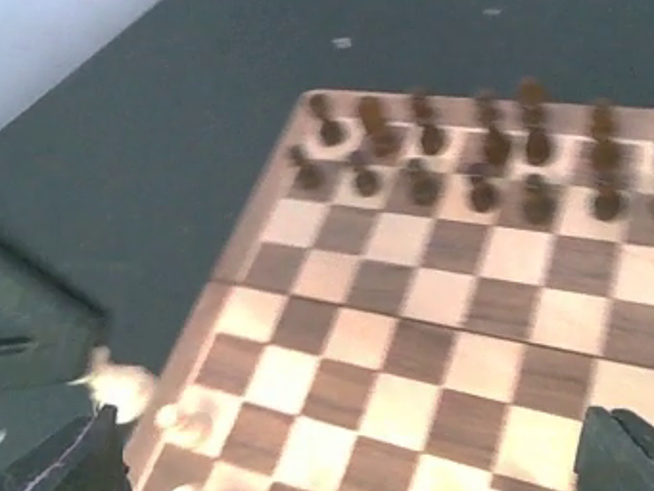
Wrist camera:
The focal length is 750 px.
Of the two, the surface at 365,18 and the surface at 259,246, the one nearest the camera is the surface at 259,246.
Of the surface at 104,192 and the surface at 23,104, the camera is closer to the surface at 104,192.
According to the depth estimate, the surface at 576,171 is 37.5 centimetres from the camera.
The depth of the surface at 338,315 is 37.4 centimetres.
